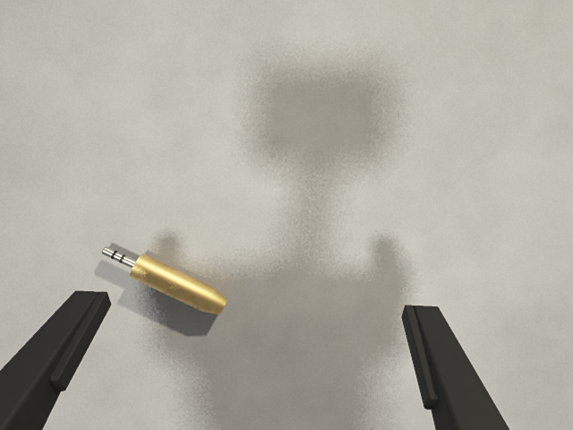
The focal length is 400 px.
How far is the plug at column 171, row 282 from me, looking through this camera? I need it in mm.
The plug at column 171, row 282 appears at a camera distance of 154 mm.
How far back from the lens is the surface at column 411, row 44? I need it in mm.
Along the camera's viewing axis, the surface at column 411, row 44 is 163 mm out.
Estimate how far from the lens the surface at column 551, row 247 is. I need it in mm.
The distance from the camera to the surface at column 551, row 247 is 176 mm.
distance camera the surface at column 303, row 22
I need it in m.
The surface at column 303, row 22 has a depth from the camera of 0.159 m.
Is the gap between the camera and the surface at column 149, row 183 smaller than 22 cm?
yep
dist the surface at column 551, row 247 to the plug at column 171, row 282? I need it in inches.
The Euclidean distance from the surface at column 551, row 247 to the plug at column 171, row 282 measures 6.5 in.
